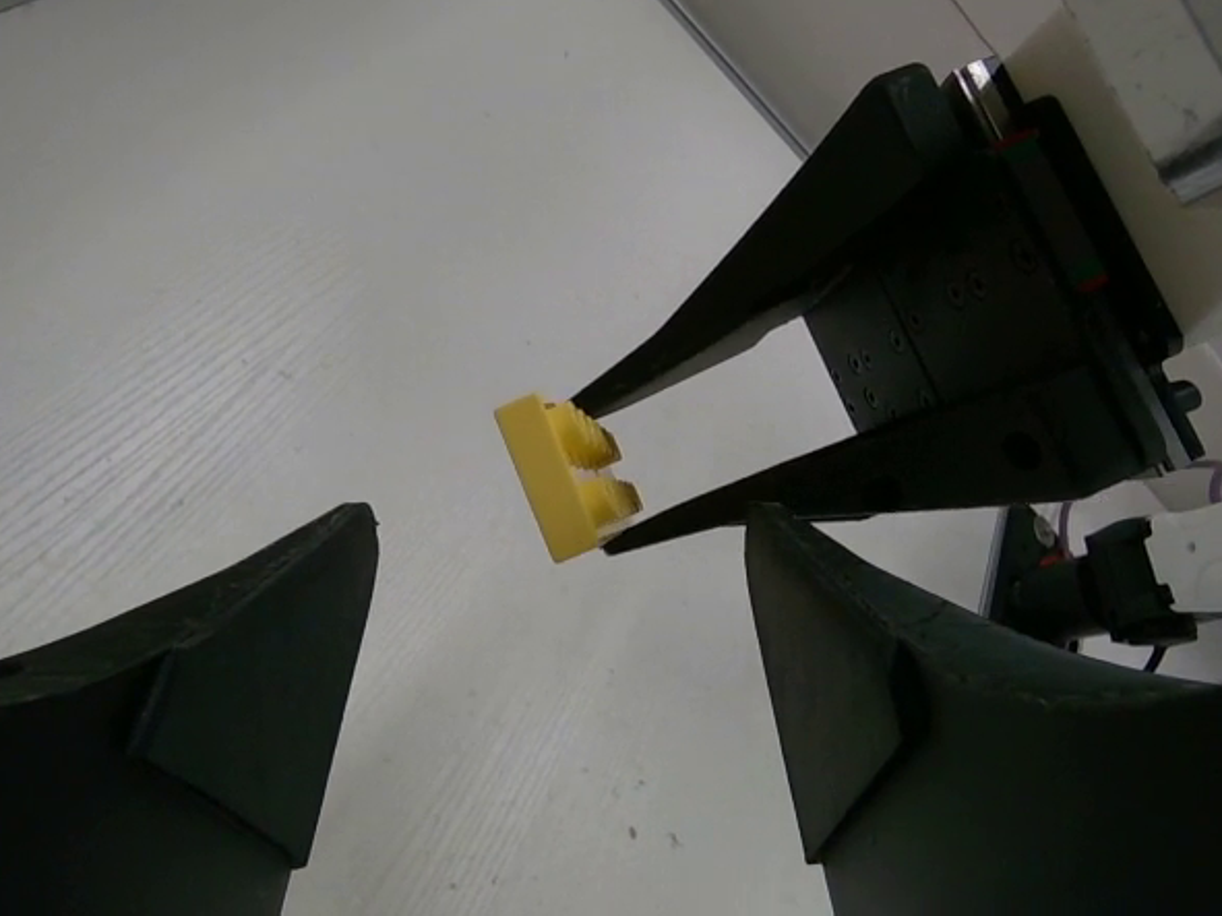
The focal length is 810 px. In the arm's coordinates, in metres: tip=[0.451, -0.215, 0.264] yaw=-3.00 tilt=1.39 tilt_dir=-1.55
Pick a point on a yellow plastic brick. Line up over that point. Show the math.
Yellow plastic brick: at (555, 441)
Where the gripper would land: (555, 519)
Gap right in the picture: about -0.003 m
Gap up in the picture: about 0.015 m
Picture right, in the arm's axes = (cos(yaw), sin(yaw)) = (cos(-3.00), sin(-3.00)) = (-0.990, -0.141)
Picture up, in the arm's axes = (-sin(yaw), cos(yaw)) = (0.141, -0.990)
Move = gap right * picture right + gap up * picture up = -0.003 * (-0.990, -0.141) + 0.015 * (0.141, -0.990) = (0.005, -0.014) m
New position = tip + move = (0.451, -0.215) + (0.005, -0.014) = (0.456, -0.229) m
Length of the move = sqrt(0.005^2 + (-0.014)^2) = 0.015 m
Lined up to begin with (within 0.02 m)? 0.015 < 0.02, so yes
